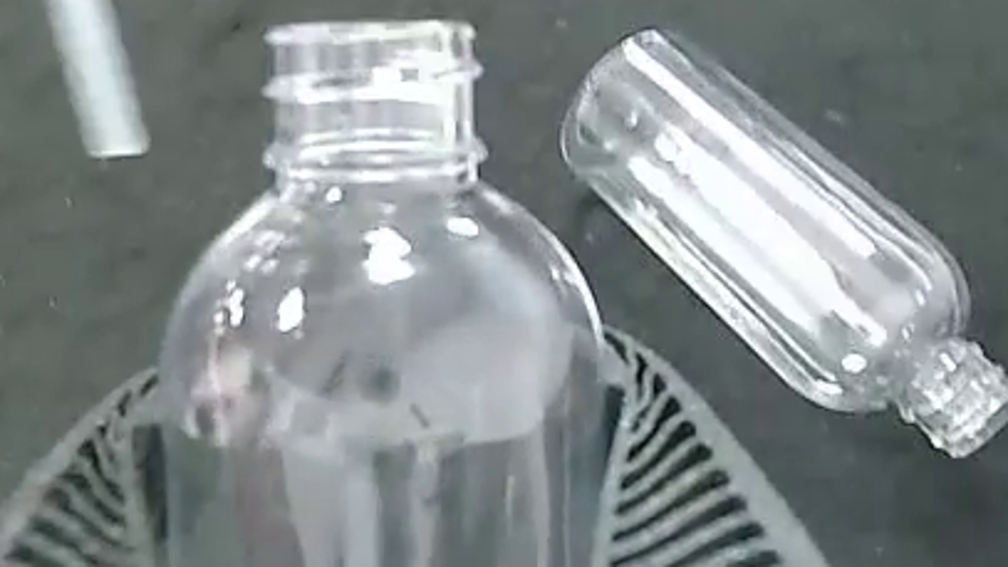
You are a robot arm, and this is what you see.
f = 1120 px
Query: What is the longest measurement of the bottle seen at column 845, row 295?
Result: approx. 113 millimeters
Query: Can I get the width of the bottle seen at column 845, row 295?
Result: approx. 41 millimeters
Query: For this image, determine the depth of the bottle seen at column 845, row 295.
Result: approx. 225 millimeters
